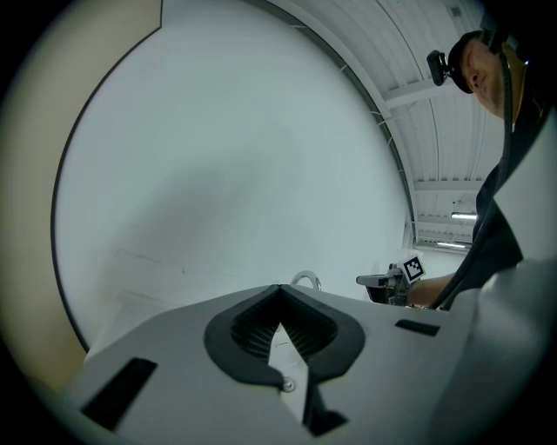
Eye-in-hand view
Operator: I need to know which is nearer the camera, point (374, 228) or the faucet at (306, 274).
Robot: faucet at (306, 274)
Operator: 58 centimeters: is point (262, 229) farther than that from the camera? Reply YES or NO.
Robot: NO
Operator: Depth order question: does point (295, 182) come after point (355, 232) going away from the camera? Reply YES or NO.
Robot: NO
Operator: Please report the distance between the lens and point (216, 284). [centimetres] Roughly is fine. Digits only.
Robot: 37
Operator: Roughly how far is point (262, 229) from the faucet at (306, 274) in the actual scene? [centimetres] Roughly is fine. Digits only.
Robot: 21
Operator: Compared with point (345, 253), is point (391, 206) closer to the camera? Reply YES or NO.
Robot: NO
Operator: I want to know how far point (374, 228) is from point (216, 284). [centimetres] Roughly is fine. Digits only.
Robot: 126
